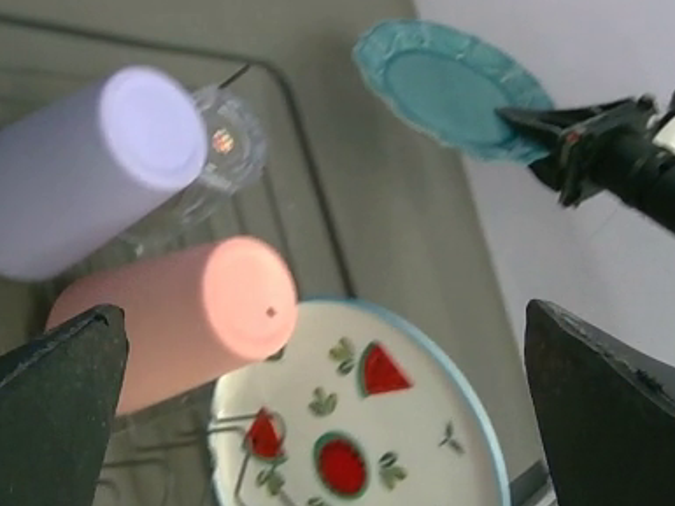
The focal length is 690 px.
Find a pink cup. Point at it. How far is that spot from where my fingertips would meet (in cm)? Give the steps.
Where the fingertips would meet: pixel (321, 318), depth ≈ 14.9 cm
Pink cup: pixel (209, 309), depth ≈ 31.1 cm
Ahead = object depth - fingertip depth = 31.1 - 14.9 = 16.2 cm
Right of the fingertips ≈ -5.0 cm
Down from the fingertips ≈ 1.6 cm
Total distance = sqrt(ahead^2 + right^2 + down^2) = sqrt(16.2^2 + (-5.0)^2 + 1.6^2) = 17.0 cm
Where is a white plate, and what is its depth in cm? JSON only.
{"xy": [365, 431], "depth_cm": 39.8}
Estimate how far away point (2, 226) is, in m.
0.342
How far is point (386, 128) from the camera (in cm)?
76.5
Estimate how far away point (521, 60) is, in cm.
85.4
